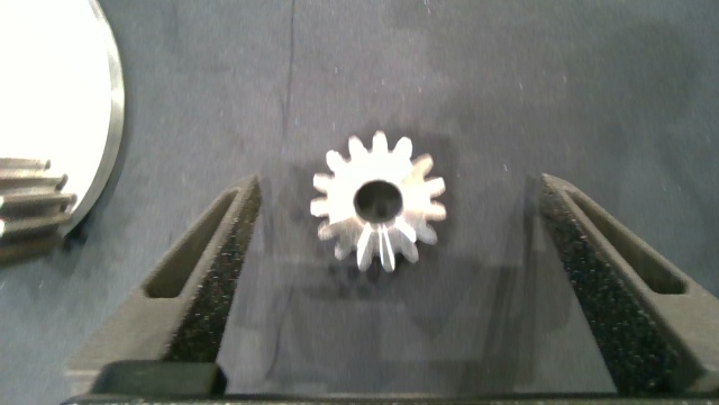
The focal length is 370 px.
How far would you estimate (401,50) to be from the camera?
0.436 feet

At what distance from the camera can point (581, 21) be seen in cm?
13.0

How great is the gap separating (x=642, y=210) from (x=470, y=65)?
0.276 feet

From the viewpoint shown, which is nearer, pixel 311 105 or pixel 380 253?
pixel 380 253

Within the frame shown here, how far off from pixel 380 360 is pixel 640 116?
0.440ft

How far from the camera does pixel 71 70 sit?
0.425ft

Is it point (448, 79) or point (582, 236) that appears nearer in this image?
point (582, 236)

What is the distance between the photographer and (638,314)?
0.076m

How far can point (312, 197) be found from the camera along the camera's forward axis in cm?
14.0

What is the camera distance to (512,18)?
0.428 feet

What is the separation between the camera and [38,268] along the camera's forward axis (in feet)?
0.483

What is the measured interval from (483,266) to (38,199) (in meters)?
0.159

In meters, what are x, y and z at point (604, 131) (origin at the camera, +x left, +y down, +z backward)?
(-0.088, -0.026, -0.133)

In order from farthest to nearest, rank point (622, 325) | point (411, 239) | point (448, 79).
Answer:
point (448, 79)
point (411, 239)
point (622, 325)

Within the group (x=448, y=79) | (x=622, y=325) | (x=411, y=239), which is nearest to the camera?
(x=622, y=325)

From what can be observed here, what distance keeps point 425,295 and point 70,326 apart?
5.75 inches

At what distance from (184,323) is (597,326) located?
97mm

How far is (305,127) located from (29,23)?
0.101 m

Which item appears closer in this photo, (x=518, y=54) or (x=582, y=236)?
(x=582, y=236)

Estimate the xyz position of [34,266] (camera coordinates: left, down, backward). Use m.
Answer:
(0.134, 0.026, -0.147)

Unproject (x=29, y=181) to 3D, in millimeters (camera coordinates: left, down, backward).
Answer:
(114, -7, -123)

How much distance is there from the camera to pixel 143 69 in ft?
0.451

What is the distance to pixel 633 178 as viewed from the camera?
0.134 meters
